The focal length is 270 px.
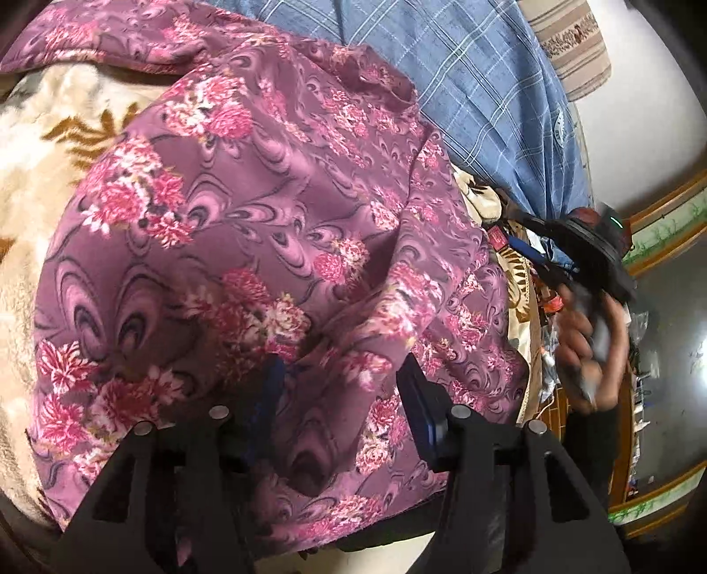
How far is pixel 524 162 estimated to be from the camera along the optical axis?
500mm

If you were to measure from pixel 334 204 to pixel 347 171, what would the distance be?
0.072 meters

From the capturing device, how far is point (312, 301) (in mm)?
149

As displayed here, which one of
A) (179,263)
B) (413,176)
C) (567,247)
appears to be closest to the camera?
(179,263)

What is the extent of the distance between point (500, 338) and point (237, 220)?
27.6 centimetres

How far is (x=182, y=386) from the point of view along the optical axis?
3.49 inches

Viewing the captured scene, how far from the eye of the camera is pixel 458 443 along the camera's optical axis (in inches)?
2.61

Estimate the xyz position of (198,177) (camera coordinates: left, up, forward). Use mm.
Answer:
(71, 56, 114)

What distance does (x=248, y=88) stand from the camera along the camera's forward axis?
13.0 centimetres

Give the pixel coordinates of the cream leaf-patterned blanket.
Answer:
(40, 146)

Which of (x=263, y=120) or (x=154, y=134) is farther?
(x=263, y=120)

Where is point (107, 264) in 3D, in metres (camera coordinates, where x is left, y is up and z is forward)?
(0.089, 0.010, 0.076)

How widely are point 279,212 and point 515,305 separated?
1.410 feet

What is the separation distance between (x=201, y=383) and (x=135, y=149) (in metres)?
0.110

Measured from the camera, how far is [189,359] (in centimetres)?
9.4

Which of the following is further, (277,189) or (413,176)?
(413,176)

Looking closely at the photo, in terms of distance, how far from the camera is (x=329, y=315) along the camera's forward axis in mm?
154

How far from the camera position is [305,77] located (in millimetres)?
225
